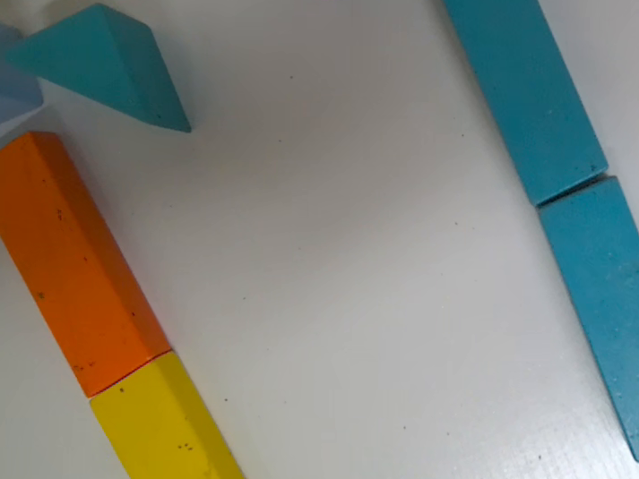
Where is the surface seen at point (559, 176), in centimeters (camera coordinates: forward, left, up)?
(19.1, -8.2, 2.0)

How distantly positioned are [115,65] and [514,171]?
0.138 meters

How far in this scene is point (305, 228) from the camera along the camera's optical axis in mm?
232

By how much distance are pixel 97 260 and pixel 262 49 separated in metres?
0.093

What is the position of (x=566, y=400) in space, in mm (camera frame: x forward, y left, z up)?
(209, -91, -56)

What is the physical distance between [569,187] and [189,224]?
0.467 ft

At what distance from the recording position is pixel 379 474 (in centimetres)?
23.2

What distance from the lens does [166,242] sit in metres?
0.249

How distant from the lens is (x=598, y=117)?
0.644 feet

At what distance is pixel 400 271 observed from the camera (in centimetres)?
22.3

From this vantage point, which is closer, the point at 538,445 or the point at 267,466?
the point at 538,445

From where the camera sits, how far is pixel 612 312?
0.189m

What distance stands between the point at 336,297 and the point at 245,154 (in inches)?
2.40

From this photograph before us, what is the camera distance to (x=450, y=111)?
212 mm

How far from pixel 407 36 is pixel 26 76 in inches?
5.59

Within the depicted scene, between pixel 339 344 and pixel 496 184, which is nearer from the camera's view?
pixel 496 184

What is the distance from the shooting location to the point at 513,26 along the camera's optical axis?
0.191 meters

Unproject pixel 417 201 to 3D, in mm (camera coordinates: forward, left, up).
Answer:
(219, -37, 13)

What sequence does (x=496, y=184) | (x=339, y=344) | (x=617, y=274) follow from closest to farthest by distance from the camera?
1. (x=617, y=274)
2. (x=496, y=184)
3. (x=339, y=344)

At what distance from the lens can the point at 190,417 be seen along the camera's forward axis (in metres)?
0.239

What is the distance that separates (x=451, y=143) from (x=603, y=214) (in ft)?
0.195

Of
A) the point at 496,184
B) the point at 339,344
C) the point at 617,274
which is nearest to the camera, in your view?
the point at 617,274

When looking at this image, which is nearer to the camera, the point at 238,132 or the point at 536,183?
the point at 536,183
